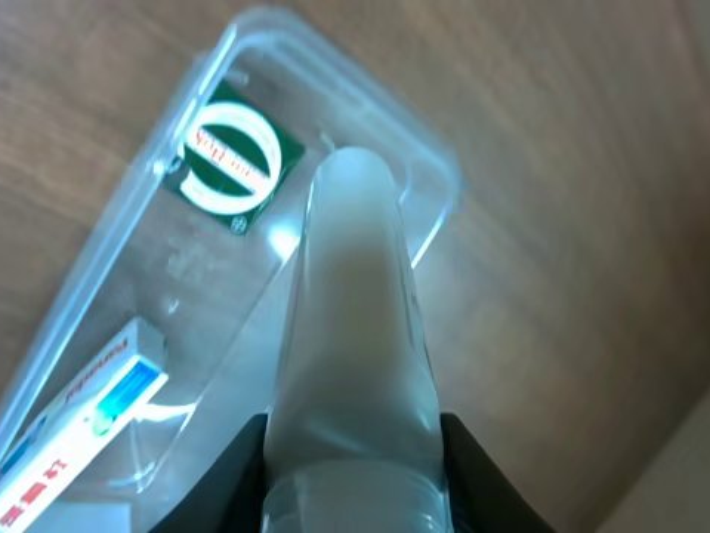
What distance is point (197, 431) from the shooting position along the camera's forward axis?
34.7cm

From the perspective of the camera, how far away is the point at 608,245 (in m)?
0.486

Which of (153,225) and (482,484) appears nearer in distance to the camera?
(482,484)

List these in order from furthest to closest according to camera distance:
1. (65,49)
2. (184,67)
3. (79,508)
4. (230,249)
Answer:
(79,508) → (230,249) → (184,67) → (65,49)

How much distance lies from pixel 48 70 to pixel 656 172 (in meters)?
0.511

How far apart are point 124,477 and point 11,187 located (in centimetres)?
21.0

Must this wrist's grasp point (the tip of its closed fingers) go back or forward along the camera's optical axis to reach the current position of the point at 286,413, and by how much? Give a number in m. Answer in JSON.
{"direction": "back", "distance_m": 0.018}

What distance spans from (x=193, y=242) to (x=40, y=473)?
14.5 centimetres

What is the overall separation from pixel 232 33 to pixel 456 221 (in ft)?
0.693

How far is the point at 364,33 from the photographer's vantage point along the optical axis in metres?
0.290

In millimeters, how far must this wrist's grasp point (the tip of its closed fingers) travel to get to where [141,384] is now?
196

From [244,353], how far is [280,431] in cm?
27.4

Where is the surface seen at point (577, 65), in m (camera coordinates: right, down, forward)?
(0.176, -0.159, 0.376)

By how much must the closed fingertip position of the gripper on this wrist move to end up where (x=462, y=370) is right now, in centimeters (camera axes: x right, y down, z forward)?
(10.3, 6.6, 36.2)

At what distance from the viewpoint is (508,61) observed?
345mm

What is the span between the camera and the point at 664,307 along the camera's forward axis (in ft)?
1.941

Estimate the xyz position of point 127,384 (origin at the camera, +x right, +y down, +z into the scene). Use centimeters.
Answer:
(-11.8, 6.1, 24.9)

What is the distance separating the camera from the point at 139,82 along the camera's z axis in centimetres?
24.8

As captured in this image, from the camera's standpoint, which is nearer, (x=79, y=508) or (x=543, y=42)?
(x=79, y=508)

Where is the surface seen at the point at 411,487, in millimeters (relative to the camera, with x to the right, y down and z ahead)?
(8, 32, 70)

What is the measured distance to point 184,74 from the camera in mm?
255

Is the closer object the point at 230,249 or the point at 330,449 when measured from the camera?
the point at 330,449

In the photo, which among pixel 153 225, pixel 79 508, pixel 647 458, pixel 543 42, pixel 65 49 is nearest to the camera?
pixel 65 49

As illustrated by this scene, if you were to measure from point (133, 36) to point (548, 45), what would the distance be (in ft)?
0.934

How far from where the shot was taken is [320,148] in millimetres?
306

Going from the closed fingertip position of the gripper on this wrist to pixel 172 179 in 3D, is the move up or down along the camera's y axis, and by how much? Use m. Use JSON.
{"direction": "up", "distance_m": 0.078}

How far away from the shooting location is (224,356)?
1.093 ft
